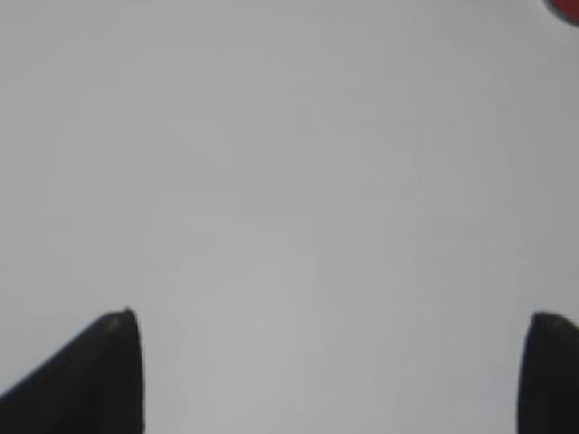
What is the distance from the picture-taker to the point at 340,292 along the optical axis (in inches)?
14.88

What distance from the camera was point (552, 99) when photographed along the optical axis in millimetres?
438

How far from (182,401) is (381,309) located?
0.346ft

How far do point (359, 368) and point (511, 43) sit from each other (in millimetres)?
229

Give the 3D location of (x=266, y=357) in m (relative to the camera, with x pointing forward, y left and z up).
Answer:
(0.362, 0.011, -0.067)

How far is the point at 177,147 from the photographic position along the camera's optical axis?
409 millimetres

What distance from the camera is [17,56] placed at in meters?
0.429

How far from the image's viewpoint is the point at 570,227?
15.74 inches

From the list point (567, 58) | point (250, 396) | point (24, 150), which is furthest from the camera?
point (567, 58)

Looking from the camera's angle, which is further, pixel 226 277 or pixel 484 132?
pixel 484 132

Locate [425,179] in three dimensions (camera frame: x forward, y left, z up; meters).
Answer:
(0.408, -0.075, 0.021)

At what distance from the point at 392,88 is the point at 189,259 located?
15.8cm

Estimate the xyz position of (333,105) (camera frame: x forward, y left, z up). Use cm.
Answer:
(42.8, -2.5, 6.5)

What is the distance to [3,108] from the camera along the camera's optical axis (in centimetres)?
41.4

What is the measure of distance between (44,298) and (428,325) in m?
0.188

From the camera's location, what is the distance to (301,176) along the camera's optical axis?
40.6 cm

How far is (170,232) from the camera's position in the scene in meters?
0.388

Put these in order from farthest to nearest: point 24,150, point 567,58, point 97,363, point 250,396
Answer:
point 567,58 → point 24,150 → point 250,396 → point 97,363

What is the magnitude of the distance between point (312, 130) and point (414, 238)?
85mm

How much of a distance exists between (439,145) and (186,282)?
160 millimetres

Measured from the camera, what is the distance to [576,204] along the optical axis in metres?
0.406

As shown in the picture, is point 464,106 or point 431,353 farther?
point 464,106

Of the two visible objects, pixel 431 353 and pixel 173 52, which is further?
pixel 173 52
